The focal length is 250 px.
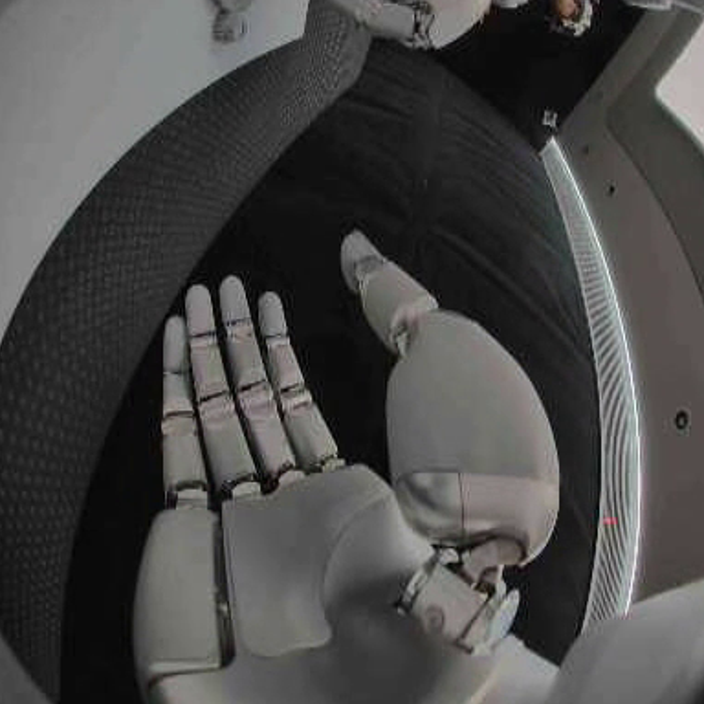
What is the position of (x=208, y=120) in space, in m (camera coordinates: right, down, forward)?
(-0.125, -0.158, 0.150)

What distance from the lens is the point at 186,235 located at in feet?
0.666

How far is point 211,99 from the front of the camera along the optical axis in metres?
0.141

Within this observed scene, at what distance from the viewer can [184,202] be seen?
17.7 centimetres

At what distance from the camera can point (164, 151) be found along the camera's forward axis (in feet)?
0.405

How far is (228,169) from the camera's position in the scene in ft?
0.723

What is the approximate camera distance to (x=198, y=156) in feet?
0.543

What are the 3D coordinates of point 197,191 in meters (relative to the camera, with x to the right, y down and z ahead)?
(-0.150, -0.122, 0.187)

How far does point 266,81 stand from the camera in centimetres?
19.5

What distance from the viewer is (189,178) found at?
0.169 metres

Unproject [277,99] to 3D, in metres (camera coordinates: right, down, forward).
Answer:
(-0.095, -0.256, 0.237)

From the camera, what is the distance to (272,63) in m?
0.183
